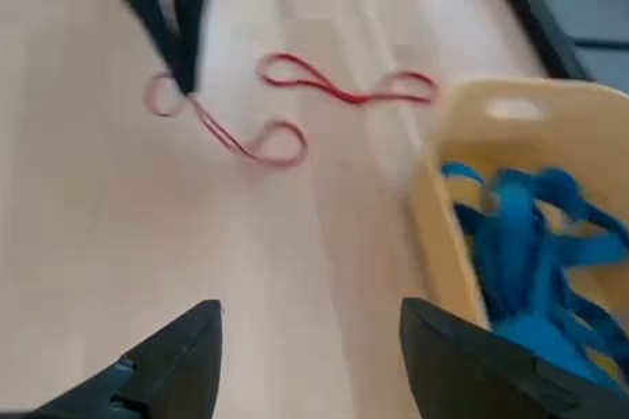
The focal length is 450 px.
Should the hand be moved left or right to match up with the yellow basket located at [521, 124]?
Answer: The answer is right.
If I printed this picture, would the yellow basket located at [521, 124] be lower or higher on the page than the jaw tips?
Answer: In the picture, the yellow basket located at [521, 124] appears higher than the jaw tips.
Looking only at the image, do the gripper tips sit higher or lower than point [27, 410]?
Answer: In the image, the gripper tips appear higher than point [27, 410].
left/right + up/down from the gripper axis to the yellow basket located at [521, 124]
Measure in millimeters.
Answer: Go 157 mm to the right and 28 mm up.
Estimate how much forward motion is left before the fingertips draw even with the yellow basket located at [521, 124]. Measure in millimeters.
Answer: Approx. 204 mm.
